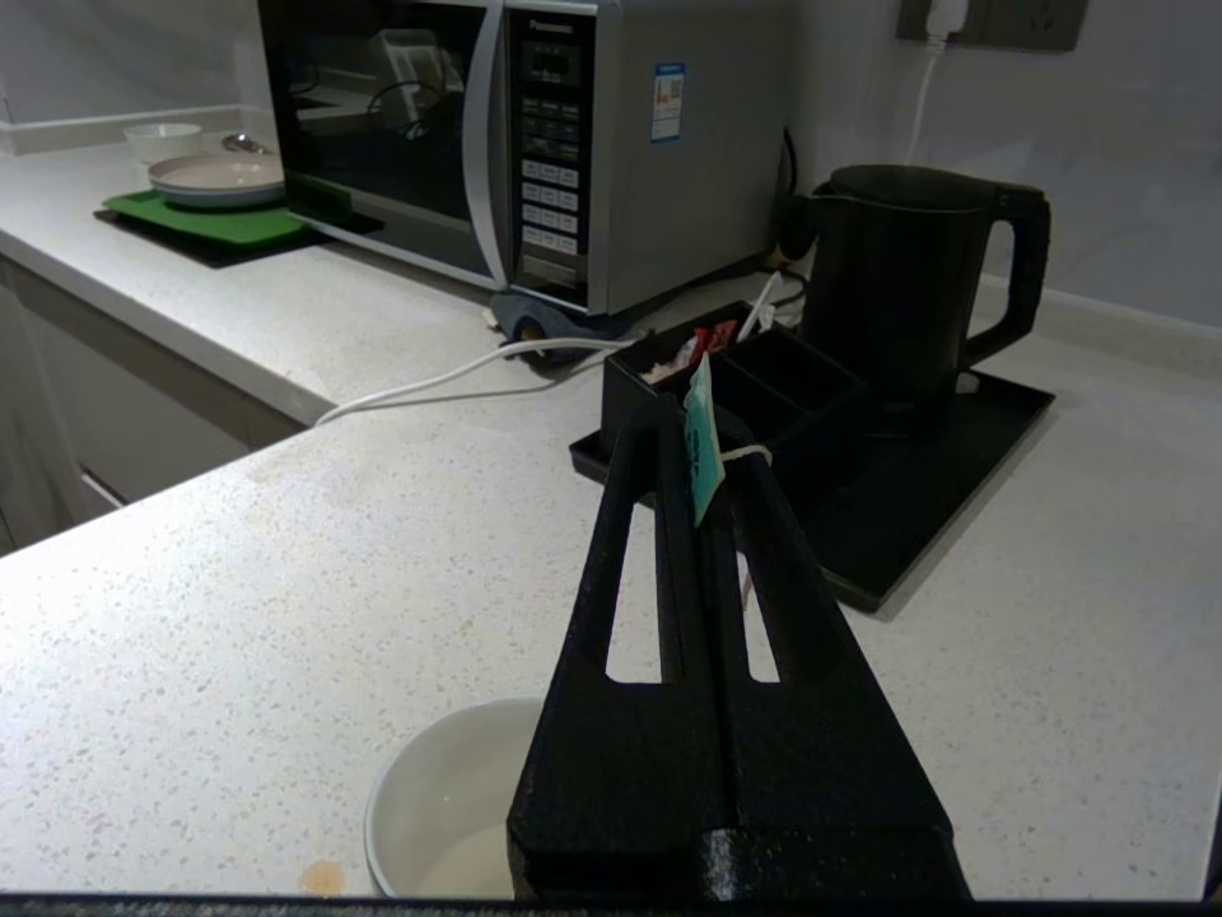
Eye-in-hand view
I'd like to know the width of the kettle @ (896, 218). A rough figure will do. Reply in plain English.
From the image, the width of the kettle @ (896, 218) is estimated at 18 cm.
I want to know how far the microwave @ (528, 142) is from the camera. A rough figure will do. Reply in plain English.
From the lens, the microwave @ (528, 142) is about 71 cm away.
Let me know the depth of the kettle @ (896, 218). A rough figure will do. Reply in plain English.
In camera coordinates, the kettle @ (896, 218) has a depth of 56 cm.
